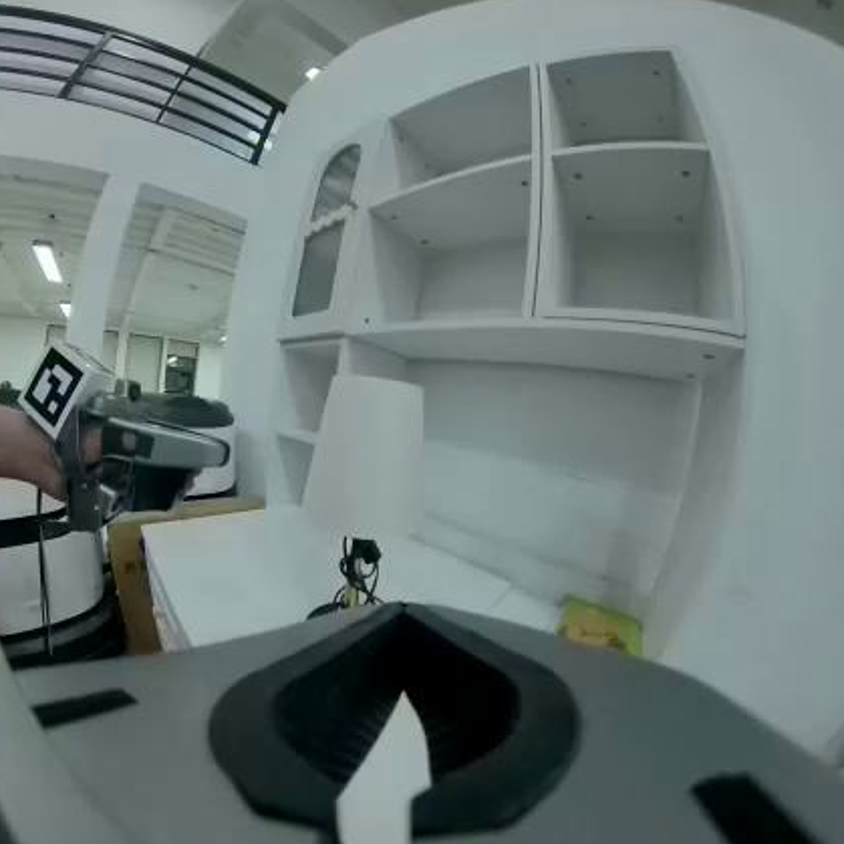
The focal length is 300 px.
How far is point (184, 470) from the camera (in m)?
0.239
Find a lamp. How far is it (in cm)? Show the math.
Position in the image: (367, 462)
Edges: (305, 492), (418, 499)
Size in pixels = √((418 - 305)² + (499 - 492)²) = 113 px
Actual size ≈ 13.3 cm
Depth = focal length × actual size / size in pixels = 300 × 13.3 / 113 = 35.3 cm
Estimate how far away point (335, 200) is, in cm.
66.6
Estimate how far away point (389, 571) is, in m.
0.647
